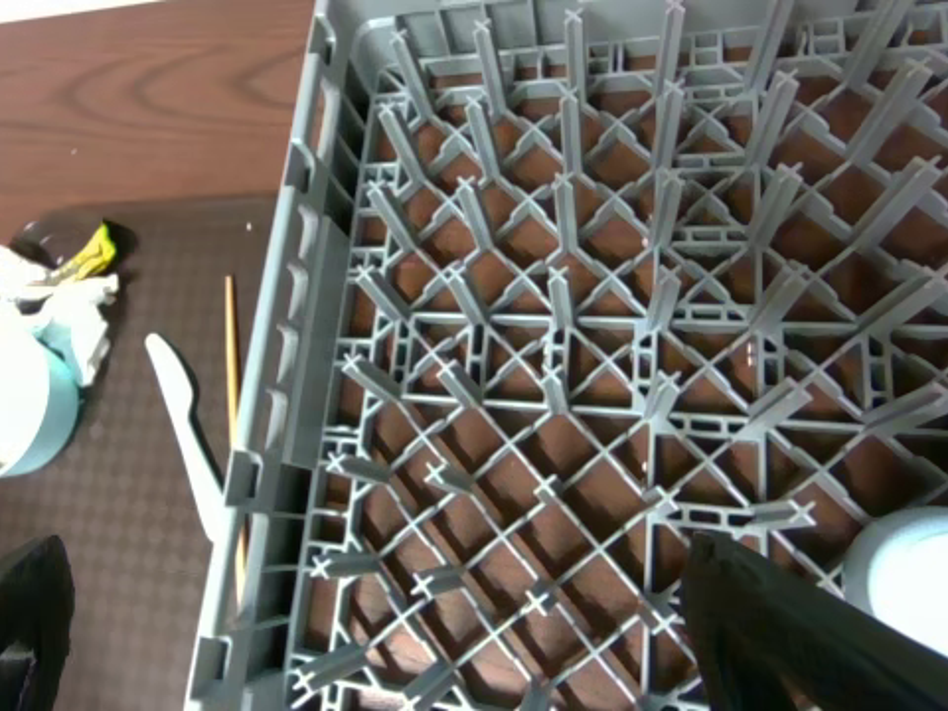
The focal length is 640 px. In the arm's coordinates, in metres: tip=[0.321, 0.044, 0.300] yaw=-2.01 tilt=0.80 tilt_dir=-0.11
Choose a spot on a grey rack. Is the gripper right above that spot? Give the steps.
Grey rack: at (595, 352)
Spot straight below the gripper: (545, 569)
Gap right in the image ≈ 0.037 m
Gap up in the image ≈ 0.123 m
Image right, in the arm's axes = (cos(yaw), sin(yaw)) = (cos(-2.01), sin(-2.01)) = (-0.425, -0.905)
Image up, in the arm's axes = (-sin(yaw), cos(yaw)) = (0.905, -0.425)
Move = gap right × image right + gap up × image up = 0.037 × (-0.425, -0.905) + 0.123 × (0.905, -0.425) = (0.096, -0.086) m
Target = tip + move = (0.321, 0.044) + (0.096, -0.086) = (0.417, -0.042) m
Distance to move = √(0.096² + (-0.086)²) = 0.129 m
Lined up (within 0.02 m)? 0.129 ≥ 0.02, so no
